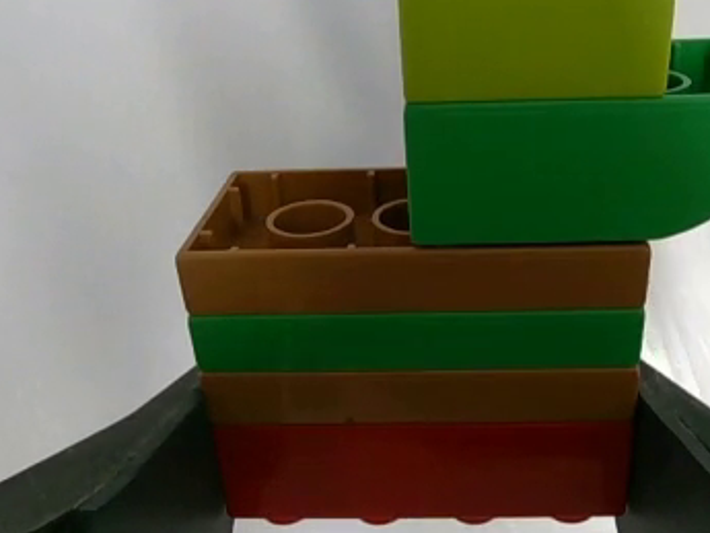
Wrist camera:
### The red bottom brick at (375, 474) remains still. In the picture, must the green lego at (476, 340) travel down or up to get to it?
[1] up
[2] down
[2] down

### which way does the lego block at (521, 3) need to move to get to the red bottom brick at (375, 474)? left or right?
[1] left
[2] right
[1] left

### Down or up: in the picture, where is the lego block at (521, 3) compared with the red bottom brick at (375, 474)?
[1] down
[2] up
[2] up

